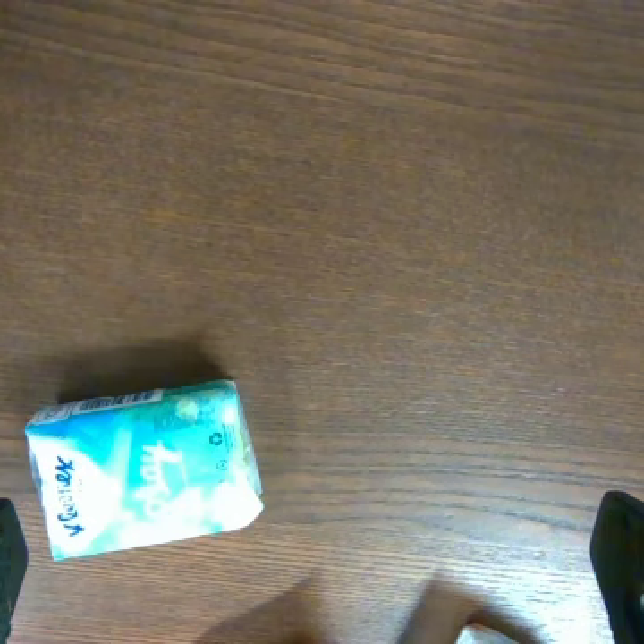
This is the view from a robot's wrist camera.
Is the teal packet within a radius of 6 centimetres around the gripper fingertips? Yes or no?
No.
